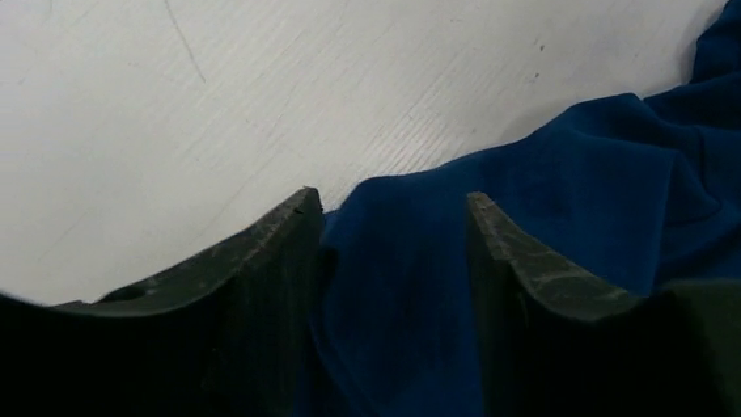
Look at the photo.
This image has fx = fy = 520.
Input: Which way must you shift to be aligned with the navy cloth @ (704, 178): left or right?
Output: right
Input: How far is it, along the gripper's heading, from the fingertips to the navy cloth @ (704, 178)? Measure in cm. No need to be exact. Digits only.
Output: 5
